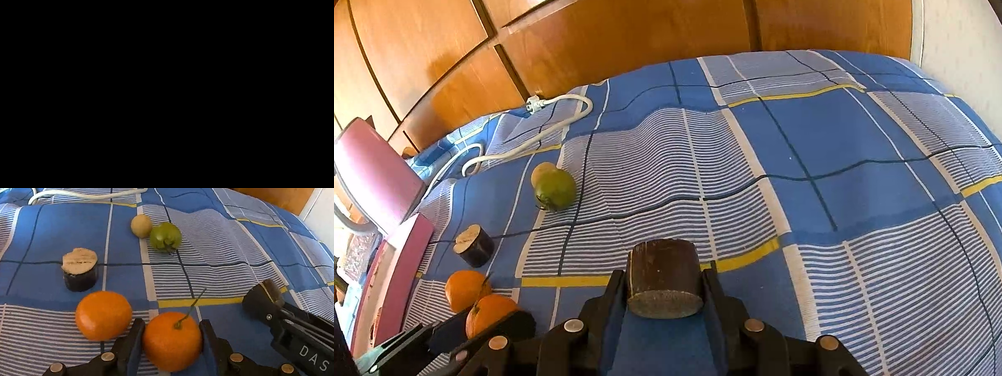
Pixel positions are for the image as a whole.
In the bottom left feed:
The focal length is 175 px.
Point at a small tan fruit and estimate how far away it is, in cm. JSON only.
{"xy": [141, 226], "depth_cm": 18.3}
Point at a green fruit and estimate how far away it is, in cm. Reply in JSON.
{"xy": [165, 237], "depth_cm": 17.0}
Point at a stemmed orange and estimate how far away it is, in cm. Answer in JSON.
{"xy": [173, 341], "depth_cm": 9.5}
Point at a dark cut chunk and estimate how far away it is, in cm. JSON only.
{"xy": [81, 272], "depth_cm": 11.7}
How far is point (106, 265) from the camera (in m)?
0.156
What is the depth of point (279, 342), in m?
0.075
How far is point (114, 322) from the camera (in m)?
0.099
